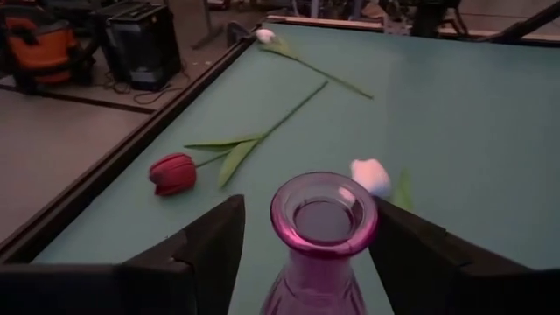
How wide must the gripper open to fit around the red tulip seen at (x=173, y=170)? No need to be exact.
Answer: around 4cm
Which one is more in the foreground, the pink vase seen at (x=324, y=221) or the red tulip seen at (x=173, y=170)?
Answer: the pink vase
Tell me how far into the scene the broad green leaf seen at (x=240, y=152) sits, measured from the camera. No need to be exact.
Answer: around 33cm
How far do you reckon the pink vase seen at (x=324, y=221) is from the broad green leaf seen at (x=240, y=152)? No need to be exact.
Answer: around 25cm
